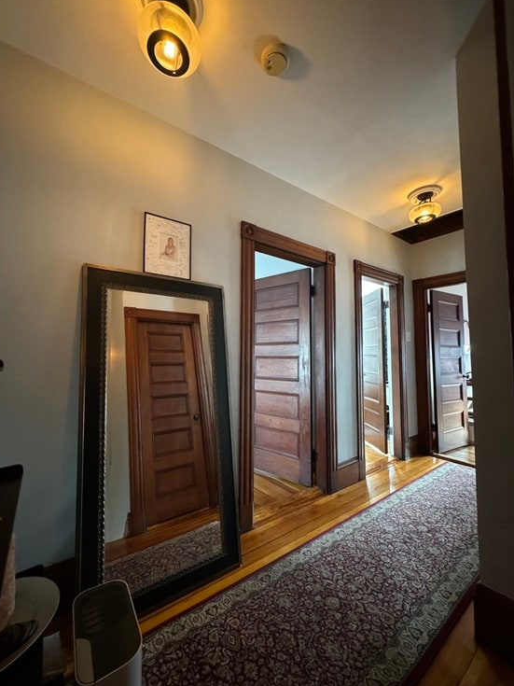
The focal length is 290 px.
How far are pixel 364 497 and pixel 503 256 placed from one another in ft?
6.99

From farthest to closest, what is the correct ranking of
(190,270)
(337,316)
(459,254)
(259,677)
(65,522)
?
(459,254), (337,316), (190,270), (65,522), (259,677)

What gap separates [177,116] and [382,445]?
12.9 feet

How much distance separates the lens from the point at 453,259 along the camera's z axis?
3414 mm

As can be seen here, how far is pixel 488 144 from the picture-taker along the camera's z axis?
4.02ft

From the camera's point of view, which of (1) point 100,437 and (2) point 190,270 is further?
(2) point 190,270

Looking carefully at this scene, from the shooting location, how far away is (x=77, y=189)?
1473 millimetres

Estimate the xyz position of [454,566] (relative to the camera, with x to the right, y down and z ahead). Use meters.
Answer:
(1.11, 1.26, 1.69)

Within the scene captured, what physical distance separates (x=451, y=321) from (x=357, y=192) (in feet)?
7.58

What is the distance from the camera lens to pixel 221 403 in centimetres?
180

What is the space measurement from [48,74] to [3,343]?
1335mm

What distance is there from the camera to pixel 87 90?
1.50 meters

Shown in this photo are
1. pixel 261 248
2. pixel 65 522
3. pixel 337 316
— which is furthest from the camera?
pixel 337 316

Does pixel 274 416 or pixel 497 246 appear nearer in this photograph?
pixel 497 246

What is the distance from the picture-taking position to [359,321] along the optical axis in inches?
116

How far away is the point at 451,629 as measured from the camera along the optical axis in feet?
4.29

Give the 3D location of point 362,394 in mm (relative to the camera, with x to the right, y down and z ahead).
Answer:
(1044, 505, 2923)

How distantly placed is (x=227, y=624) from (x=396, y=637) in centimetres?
72

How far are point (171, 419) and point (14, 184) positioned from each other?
136 centimetres

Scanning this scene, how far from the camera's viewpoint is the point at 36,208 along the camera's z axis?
4.47 feet

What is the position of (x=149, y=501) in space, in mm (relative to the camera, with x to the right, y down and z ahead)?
(-573, 843, 1567)

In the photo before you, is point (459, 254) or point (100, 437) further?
point (459, 254)

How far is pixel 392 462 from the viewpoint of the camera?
338 centimetres
